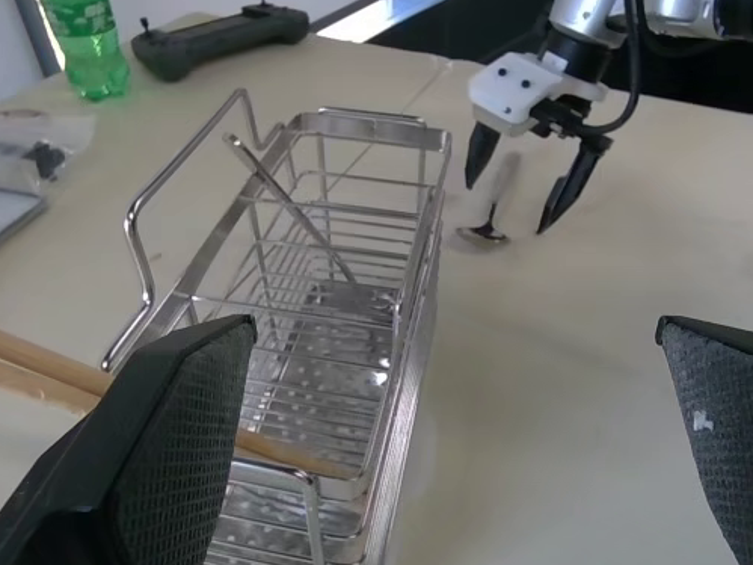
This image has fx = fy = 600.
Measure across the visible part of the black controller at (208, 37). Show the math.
Actual span ≈ 21.5 cm
Edge pixels: (135, 55), (307, 15)
Span in the image = √((307 - 135)² + (55 - 15)²) = 177 px
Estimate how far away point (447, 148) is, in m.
0.289
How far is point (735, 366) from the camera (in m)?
0.080
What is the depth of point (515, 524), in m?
0.285
